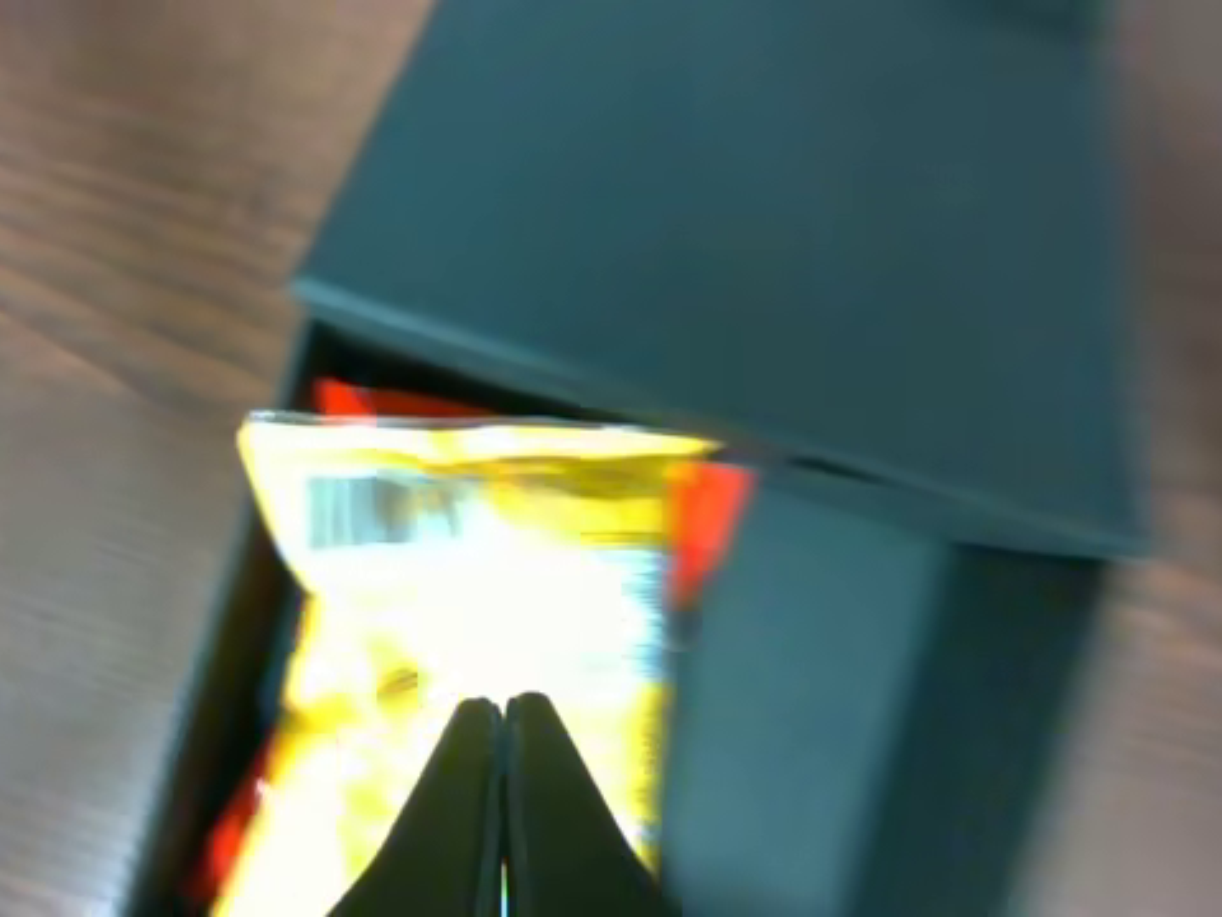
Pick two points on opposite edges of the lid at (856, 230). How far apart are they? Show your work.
Actual size ≈ 18.6 cm
Edge pixels: (401, 79), (1121, 319)
Size in the image = √((1121 − 401)² + (319 − 79)²) = 759 px
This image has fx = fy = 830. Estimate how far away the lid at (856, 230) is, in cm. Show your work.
Depth = focal length × actual size ÷ size in the image = 830 × 18.6 ÷ 759 = 20.3 cm
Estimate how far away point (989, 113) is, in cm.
22.7
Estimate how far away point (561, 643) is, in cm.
19.1
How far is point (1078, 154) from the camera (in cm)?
22.3
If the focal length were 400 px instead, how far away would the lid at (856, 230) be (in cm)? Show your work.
Depth = focal length × actual size ÷ size in the image = 400 × 18.6 ÷ 759 = 9.8 cm
